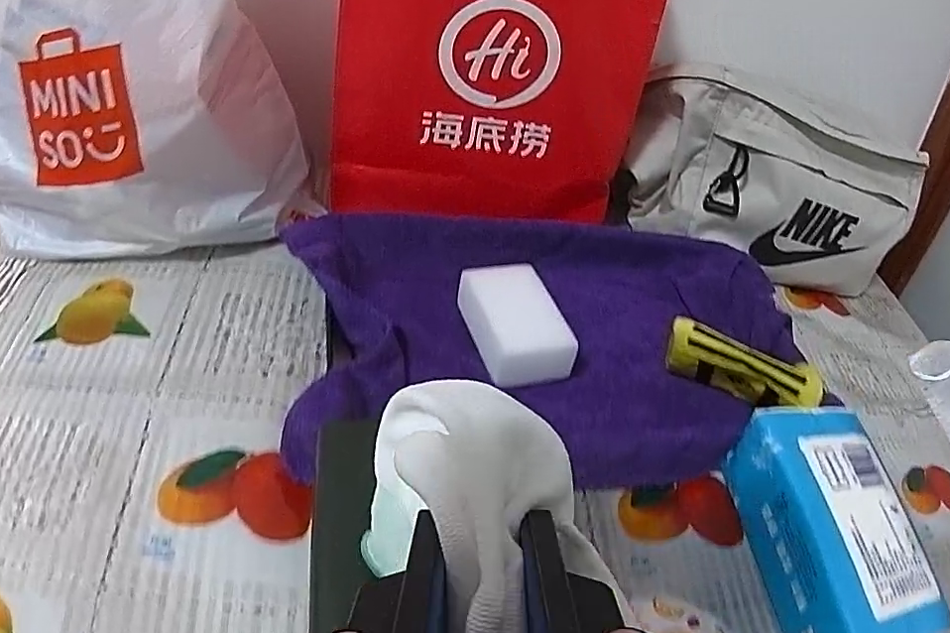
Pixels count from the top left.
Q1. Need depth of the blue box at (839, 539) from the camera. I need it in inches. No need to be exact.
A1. I'd say 10 inches.

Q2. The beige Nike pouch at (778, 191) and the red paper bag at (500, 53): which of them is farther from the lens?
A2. The beige Nike pouch, it's more distant.

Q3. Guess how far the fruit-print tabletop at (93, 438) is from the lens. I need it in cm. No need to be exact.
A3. It's roughly 29 centimeters from the lens.

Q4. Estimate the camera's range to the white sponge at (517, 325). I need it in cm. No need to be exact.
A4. Its depth is about 36 centimeters.

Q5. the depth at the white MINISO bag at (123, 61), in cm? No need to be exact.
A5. Its depth is about 27 centimeters.

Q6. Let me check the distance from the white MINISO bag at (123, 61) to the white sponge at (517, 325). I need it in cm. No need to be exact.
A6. The distance is about 28 centimeters.

